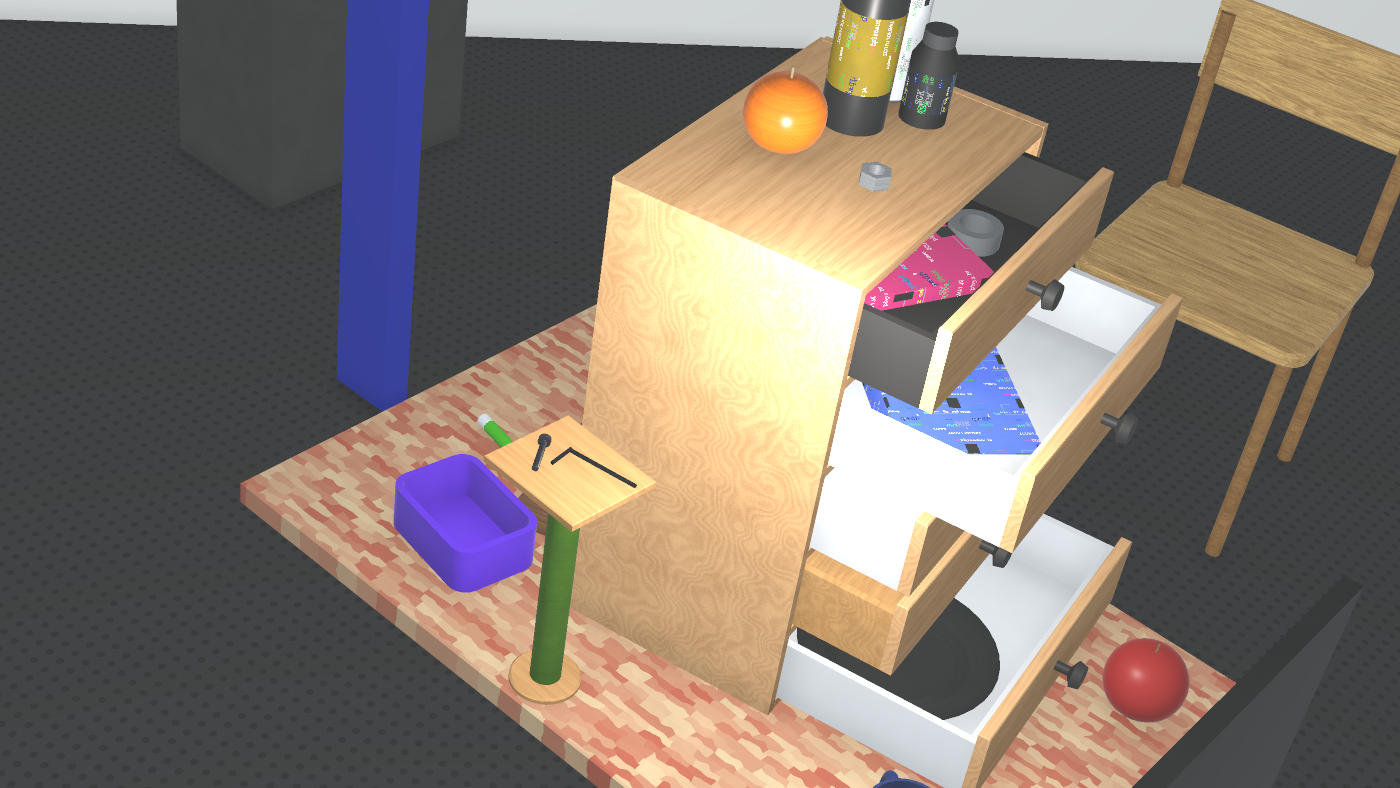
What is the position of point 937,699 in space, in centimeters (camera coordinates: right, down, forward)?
(22.5, 28.9, 183.7)

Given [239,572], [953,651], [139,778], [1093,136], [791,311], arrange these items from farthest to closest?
[1093,136] → [239,572] → [139,778] → [953,651] → [791,311]

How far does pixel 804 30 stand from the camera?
16.260 feet

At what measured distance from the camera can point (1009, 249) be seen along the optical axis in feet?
5.877

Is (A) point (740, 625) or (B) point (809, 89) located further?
(A) point (740, 625)

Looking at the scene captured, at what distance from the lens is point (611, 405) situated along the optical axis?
174.0 centimetres

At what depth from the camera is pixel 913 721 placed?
1.745m

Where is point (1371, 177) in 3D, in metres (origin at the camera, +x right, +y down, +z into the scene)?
(1.676, -0.540, 4.841)

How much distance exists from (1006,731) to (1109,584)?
0.249 m

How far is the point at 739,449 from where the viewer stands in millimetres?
1681

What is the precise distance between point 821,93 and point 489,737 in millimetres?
1578

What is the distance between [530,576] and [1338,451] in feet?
7.961

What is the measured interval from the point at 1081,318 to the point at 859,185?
0.313m

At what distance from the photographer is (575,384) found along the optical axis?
2.190 metres

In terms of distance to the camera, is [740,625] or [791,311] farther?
[740,625]

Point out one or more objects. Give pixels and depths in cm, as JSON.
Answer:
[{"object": "nut", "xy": [875, 176], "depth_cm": 165.3}, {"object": "bin", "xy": [464, 522], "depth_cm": 197.4}]

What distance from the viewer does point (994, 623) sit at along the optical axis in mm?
1945

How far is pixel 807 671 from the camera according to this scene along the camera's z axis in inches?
70.38
